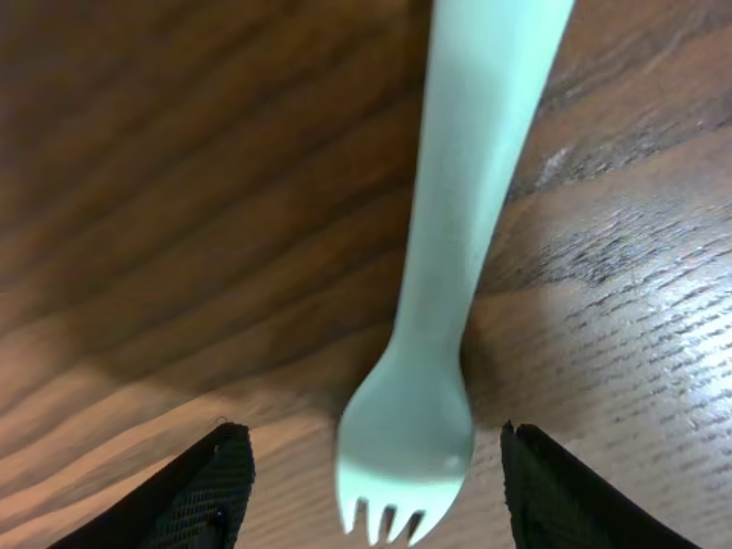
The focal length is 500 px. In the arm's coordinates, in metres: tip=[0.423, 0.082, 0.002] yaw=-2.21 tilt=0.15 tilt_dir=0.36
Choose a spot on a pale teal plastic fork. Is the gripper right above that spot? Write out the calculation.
Pale teal plastic fork: pixel (406, 421)
Where the gripper would land: (366, 446)
Offset right in the image ≈ 0.008 m
Offset up in the image ≈ 0.006 m
Image right, in the arm's axes = (cos(yaw), sin(yaw)) = (cos(-2.21), sin(-2.21)) = (-0.597, -0.803)
Image up, in the arm's axes = (-sin(yaw), cos(yaw)) = (0.803, -0.597)
Move = offset right * image right + offset up * image up = 0.008 * (-0.597, -0.803) + 0.006 * (0.803, -0.597) = (0.000, -0.010) m
Goal = tip + move = (0.423, 0.082) + (0.000, -0.010) = (0.423, 0.072) m
Distance to move = sqrt(0.000^2 + (-0.010)^2) = 0.010 m
Lined up (within 0.02 m)? 0.010 < 0.02, so yes
